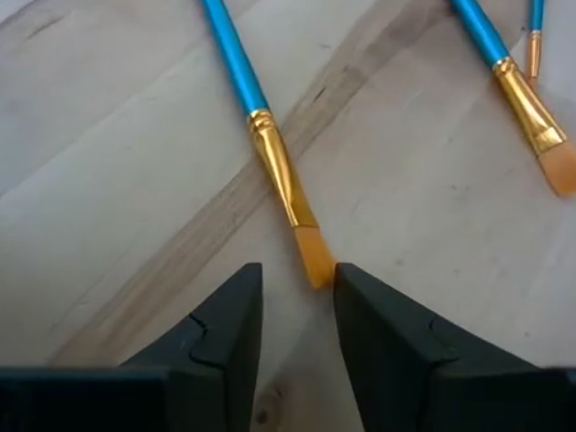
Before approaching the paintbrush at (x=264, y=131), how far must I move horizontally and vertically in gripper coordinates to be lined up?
Move the gripper 1.0 centimetres left and 3.4 centimetres up.

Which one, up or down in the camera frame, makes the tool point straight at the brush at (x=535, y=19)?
Up in the wrist-cam view.

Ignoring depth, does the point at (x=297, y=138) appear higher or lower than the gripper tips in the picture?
The point at (x=297, y=138) is higher in the picture.

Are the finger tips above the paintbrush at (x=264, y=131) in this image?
No.

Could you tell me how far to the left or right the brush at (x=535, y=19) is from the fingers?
Approximately 10.0 centimetres right.

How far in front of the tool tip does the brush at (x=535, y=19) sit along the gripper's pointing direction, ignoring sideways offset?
About 8.6 centimetres, forward only.

